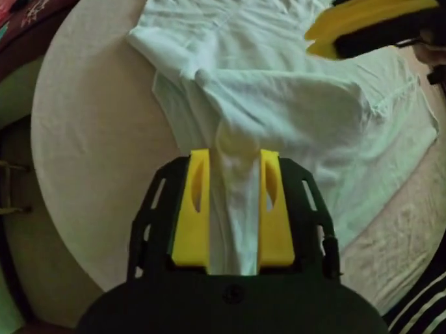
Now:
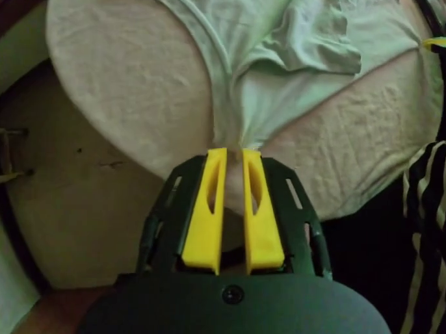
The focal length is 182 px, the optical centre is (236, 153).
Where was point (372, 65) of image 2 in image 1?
[390, 192]
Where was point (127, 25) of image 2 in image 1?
[112, 171]
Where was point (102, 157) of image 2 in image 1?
hidden
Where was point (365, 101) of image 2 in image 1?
[376, 241]
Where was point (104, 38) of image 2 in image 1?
[88, 182]
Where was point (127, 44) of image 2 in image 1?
[113, 199]
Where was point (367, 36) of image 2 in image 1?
[390, 155]
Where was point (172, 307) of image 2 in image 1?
on the gripper
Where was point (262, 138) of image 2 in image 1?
hidden
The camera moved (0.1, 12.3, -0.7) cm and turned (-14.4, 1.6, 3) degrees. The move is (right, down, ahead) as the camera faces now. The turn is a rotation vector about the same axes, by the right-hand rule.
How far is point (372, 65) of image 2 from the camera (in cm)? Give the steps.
In image 1: (390, 192)
Lens distortion: too large to triangulate
Depth ~ 20.1 cm
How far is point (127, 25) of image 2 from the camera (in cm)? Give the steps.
In image 1: (112, 171)
Lens distortion: too large to triangulate
Depth ~ 14.7 cm
